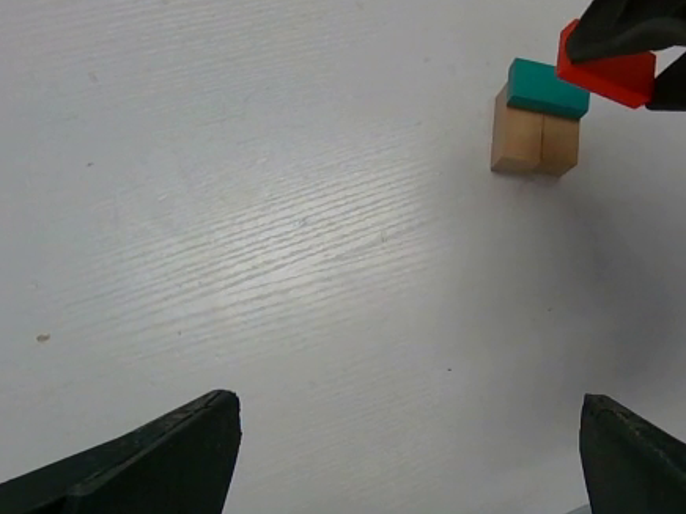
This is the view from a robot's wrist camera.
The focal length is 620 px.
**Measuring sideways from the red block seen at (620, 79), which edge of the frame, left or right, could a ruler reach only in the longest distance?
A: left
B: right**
A

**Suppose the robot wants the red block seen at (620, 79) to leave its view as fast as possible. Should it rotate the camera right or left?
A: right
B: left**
B

